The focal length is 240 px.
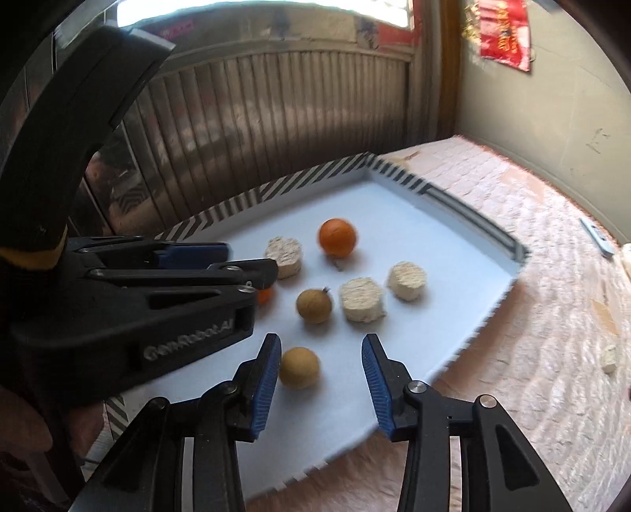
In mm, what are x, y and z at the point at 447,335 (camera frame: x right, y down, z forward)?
(91, 39, 150)

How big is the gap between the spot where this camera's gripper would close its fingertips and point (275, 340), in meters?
0.028

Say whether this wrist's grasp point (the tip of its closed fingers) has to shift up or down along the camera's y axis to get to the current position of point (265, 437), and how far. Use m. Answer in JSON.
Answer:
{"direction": "down", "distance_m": 0.055}

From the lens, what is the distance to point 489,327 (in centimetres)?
15.0

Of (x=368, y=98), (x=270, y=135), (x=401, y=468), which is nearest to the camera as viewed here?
(x=401, y=468)

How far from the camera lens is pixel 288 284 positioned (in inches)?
7.51

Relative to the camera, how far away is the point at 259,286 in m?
0.117

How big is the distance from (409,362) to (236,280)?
0.378 ft

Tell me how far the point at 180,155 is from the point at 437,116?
688 mm

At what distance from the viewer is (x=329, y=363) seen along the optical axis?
0.147 metres

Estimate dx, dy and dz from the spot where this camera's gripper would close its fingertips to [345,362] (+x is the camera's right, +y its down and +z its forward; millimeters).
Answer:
(17, 15, 17)

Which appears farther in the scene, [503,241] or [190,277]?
[503,241]

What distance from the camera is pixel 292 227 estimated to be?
0.238 m

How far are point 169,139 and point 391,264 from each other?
320 millimetres

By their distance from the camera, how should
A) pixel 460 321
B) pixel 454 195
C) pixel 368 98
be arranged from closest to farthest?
1. pixel 460 321
2. pixel 454 195
3. pixel 368 98

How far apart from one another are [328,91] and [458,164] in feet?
0.896

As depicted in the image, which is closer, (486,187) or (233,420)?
(233,420)

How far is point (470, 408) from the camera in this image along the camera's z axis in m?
0.063

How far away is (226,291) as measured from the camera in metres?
0.077

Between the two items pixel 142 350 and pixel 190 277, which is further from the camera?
pixel 190 277

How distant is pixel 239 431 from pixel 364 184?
0.958 ft

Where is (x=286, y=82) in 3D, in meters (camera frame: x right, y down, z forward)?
(-0.049, -0.320, 0.295)

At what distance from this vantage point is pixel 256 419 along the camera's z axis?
0.068m

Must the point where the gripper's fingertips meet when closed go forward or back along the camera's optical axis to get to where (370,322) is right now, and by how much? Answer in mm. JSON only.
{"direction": "forward", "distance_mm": 34}

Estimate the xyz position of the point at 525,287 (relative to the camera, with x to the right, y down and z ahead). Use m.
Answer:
(0.200, 0.007, 0.169)

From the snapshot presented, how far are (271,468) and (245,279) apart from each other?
106 mm

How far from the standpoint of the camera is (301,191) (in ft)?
0.854
